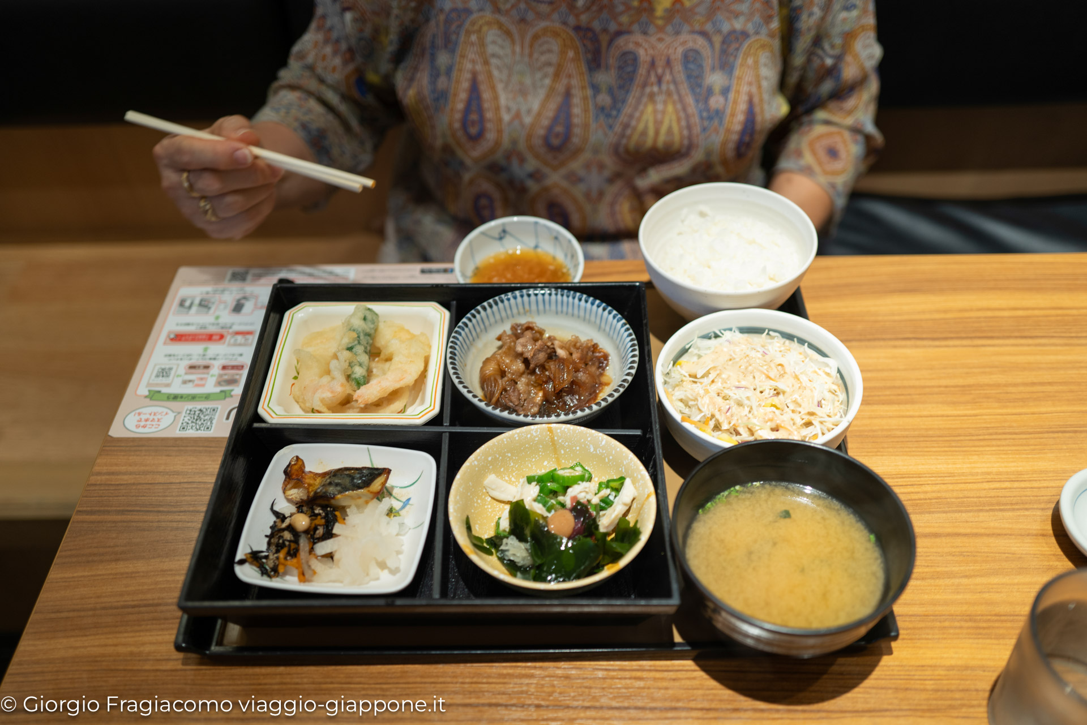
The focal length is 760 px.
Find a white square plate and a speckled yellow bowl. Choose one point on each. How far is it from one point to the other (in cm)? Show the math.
White square plate: at (336, 457), depth ≈ 43.3 cm
Speckled yellow bowl: at (538, 460), depth ≈ 42.9 cm
Offset in the image plane ≈ 11.6 cm
Depth offset = 43.3 − 42.9 = 0.4 cm
Total distance = √(offset in the image plane² + depth offset²) = √(11.6² + 0.4²) = 11.6 cm
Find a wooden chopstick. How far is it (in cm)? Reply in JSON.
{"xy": [264, 154], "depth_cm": 50.8}
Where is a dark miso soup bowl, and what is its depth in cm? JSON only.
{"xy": [820, 479], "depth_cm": 39.4}
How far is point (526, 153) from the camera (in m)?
0.595
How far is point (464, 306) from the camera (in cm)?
50.6
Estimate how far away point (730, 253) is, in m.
0.511
